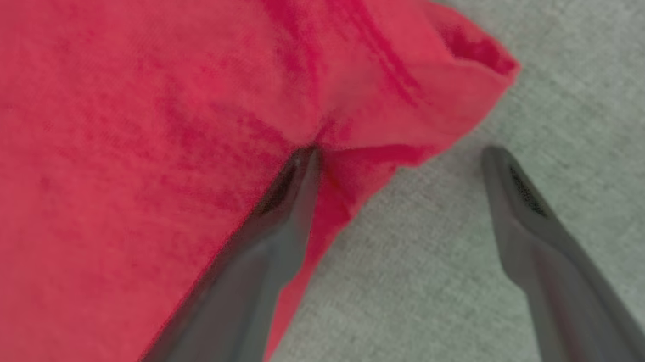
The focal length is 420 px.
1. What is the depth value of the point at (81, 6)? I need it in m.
roughly 0.09 m
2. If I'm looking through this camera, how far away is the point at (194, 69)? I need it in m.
roughly 0.09 m
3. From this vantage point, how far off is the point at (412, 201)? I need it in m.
roughly 0.10 m
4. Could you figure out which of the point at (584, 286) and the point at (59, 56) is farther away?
the point at (59, 56)
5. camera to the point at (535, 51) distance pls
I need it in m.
roughly 0.08 m
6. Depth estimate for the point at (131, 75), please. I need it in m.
roughly 0.10 m
